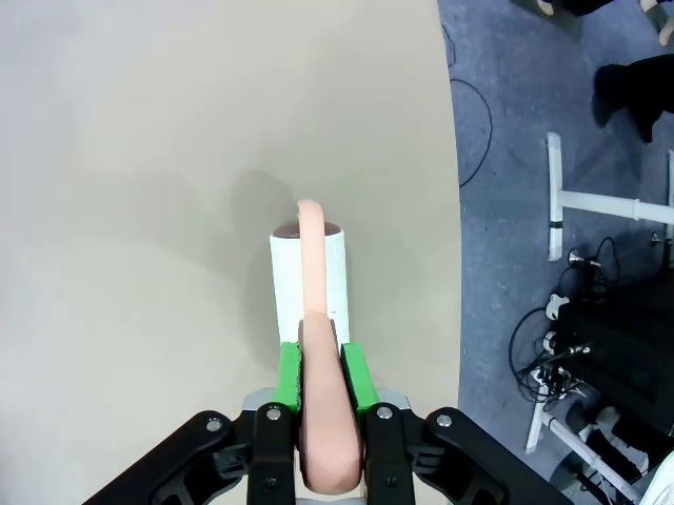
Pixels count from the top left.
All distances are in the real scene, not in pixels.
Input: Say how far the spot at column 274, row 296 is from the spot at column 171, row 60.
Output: 0.178 m
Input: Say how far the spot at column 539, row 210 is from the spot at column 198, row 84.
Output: 1.359 m
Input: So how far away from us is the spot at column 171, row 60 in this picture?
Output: 0.213 m
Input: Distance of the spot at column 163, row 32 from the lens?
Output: 0.207 m
